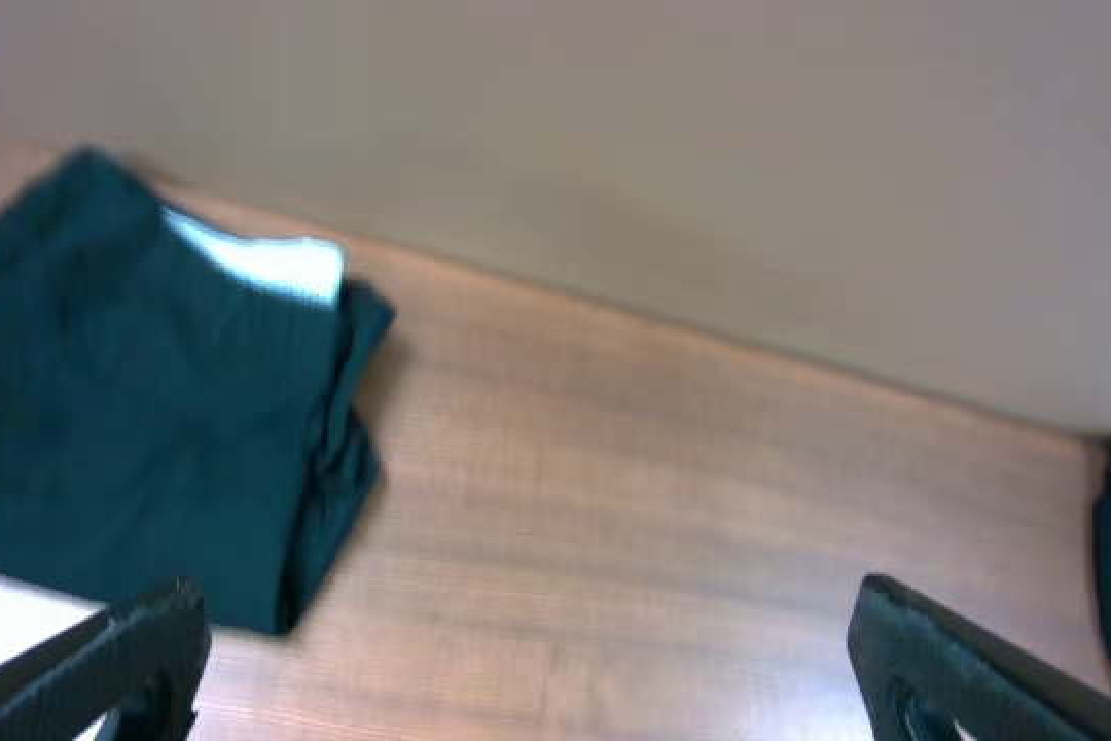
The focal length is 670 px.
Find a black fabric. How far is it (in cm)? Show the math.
Location: (124, 449)
Edge pixels: (45, 586), (205, 259)
Size in pixels = √((205 - 45)² + (586 - 259)²) = 364 px
Real size ≈ 22.0 cm
Depth = focal length · real size / size in pixels = 670 · 22.0 / 364 = 40.5 cm
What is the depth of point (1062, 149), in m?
0.38
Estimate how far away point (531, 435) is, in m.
0.51
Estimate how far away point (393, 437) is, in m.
0.48
